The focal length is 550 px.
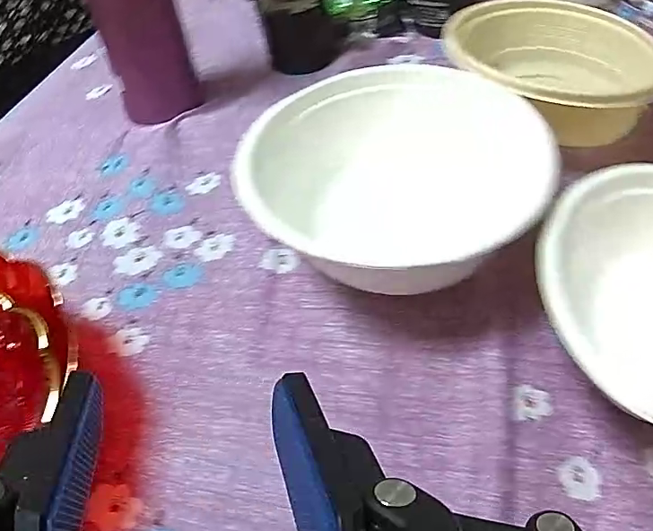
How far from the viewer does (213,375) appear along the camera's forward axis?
0.247 meters

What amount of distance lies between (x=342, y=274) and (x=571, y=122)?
0.517 feet

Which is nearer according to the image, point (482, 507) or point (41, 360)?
point (482, 507)

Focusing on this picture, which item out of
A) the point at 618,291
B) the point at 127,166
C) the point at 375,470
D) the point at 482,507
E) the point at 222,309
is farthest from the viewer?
the point at 127,166

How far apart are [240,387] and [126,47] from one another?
25.5 cm

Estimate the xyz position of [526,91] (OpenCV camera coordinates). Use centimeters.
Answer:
(10.7, -8.5, 26.1)

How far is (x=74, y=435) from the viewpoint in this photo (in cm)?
9.0

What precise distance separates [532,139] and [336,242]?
11.4cm

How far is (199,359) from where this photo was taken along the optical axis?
0.253 metres

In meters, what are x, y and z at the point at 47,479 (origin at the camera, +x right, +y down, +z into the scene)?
(-0.043, 0.035, 0.075)

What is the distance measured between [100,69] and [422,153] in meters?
0.337

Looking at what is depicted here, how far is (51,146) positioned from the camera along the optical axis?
15.28 inches

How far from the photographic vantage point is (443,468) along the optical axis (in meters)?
0.206

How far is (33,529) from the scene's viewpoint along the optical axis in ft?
0.211

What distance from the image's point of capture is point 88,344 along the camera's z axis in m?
0.264

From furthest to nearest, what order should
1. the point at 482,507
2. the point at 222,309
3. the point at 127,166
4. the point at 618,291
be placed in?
the point at 127,166, the point at 222,309, the point at 618,291, the point at 482,507

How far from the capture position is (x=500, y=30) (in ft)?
1.136

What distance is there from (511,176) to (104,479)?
235 mm

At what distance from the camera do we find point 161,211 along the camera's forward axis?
327 mm

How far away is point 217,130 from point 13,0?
15.29 inches

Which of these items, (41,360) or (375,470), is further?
(41,360)

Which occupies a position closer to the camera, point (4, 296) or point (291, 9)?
point (4, 296)

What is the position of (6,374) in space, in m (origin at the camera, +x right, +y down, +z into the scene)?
(-0.161, 0.059, 0.244)
